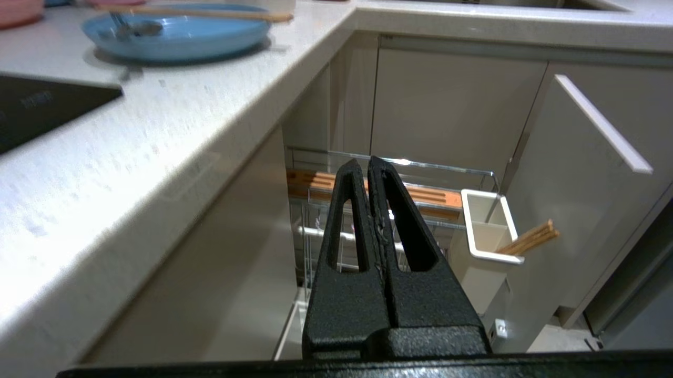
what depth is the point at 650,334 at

0.855 m

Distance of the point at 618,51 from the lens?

0.575 m

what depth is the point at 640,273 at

0.805 m

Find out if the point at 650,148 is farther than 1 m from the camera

no

